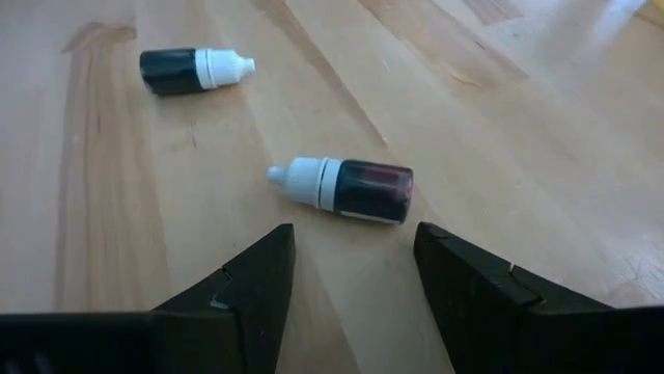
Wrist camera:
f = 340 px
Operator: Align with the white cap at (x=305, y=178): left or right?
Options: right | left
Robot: left
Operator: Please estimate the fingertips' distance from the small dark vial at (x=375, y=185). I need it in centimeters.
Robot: 2.0 centimetres
